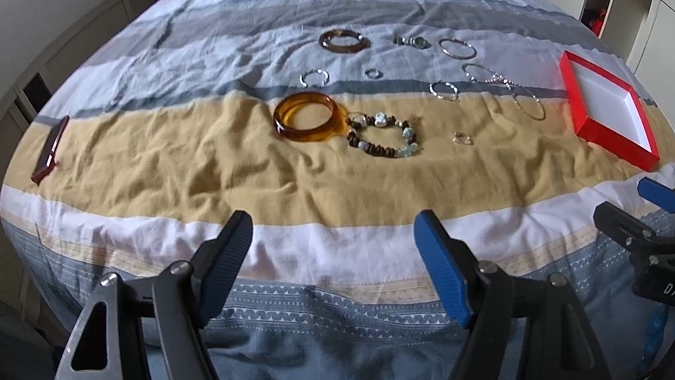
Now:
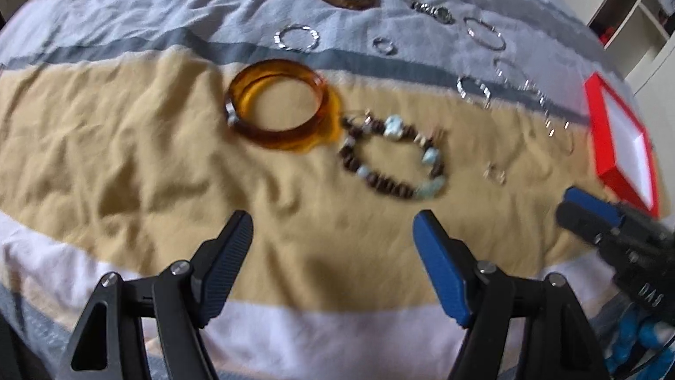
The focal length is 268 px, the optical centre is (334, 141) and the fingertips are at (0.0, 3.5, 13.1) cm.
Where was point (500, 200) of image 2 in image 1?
[464, 152]
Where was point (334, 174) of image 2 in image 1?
[344, 148]
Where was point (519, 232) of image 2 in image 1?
[485, 172]
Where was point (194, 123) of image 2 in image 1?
[255, 132]
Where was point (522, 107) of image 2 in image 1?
[487, 94]
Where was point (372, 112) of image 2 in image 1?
[366, 113]
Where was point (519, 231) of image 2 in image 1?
[485, 171]
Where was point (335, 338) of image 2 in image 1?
[352, 241]
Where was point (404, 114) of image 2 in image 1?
[388, 111]
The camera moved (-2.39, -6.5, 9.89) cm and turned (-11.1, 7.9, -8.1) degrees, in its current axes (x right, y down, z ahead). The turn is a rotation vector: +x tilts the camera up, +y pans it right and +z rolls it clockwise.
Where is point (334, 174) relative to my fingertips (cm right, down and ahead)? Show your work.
In image 1: (344, 148)
Lens distortion: small
Without the rotation = (344, 148) rotated by (11.1, -7.9, 8.1) degrees = (309, 94)
Parallax in y = 94 - 174 = -80 px
Pixels from centre = 94 - 141 = -47 px
Depth = (focal length · move down - pixels from centre · move ahead) / parallax = (268 · (-6.5) - (-47) · 9.89) / (-80) = (-1742 - (-464.83)) / (-80) = -1277.17 / (-80) = 16.0 cm
Right of the camera = (x - centre x) · depth / focal length = (334 - 334) · 16.0 / 268 = 0.0 cm
Down from the camera = (y - centre y) · depth / focal length = (174 - 141) · 16.0 / 268 = 2.0 cm
From the fingertips = (right, down, depth) - fingertips = (0.0, 2.0, 16.0) - (0.0, 3.5, 13.1) = (0.0, -1.5, 2.9) cm
Is that point where the fingertips would close? no
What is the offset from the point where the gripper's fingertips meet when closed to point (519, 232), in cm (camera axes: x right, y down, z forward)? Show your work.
In image 1: (485, 172)
Lens distortion: too large to triangulate
Depth by eye ≈ 15.4 cm
Right of the camera ≈ 13.6 cm
Down from the camera ≈ 6.6 cm
From the fingertips = (right, down, depth) - fingertips = (13.6, 6.6, 15.4) - (0.0, 3.5, 13.1) = (13.6, 3.1, 2.3) cm
Is that point where the fingertips would close? no
